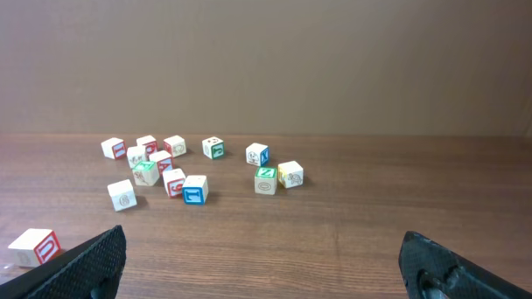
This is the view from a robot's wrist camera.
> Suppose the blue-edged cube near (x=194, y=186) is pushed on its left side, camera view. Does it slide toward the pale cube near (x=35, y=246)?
No
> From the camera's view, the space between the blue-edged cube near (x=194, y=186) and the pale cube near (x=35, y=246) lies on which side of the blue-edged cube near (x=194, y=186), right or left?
Left
